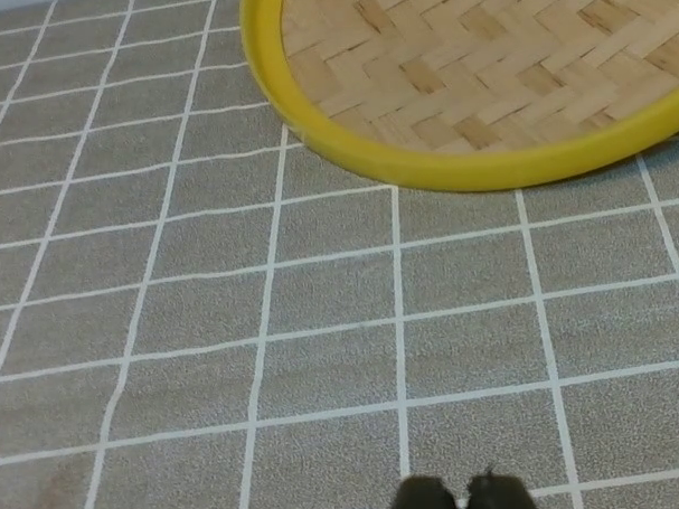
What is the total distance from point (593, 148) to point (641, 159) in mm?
26

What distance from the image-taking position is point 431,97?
431mm

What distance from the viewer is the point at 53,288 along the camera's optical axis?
1.312ft

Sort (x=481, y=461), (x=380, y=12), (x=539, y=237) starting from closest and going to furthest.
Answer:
1. (x=481, y=461)
2. (x=539, y=237)
3. (x=380, y=12)

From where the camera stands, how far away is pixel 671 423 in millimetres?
283

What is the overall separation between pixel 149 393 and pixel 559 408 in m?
0.137

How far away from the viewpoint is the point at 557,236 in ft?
1.172

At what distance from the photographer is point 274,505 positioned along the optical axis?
0.964 feet

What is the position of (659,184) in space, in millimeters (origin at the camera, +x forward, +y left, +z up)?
(367, -119, 26)

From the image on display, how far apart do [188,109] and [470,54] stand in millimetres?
135

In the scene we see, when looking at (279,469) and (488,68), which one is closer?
(279,469)

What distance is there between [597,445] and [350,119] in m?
0.200

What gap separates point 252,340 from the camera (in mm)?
351

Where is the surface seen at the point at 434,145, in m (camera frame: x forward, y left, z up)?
(0.405, -0.038, 0.044)

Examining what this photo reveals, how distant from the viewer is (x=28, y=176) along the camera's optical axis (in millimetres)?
468

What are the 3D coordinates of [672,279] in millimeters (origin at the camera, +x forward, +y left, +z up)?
(327, -111, -8)

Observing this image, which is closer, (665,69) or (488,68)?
(665,69)

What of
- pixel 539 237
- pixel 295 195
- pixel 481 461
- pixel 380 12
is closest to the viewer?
pixel 481 461

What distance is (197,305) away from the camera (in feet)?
1.222

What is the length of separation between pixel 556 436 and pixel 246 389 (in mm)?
104

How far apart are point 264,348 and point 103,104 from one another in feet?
0.683

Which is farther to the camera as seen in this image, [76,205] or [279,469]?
[76,205]

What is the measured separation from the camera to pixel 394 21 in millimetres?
471
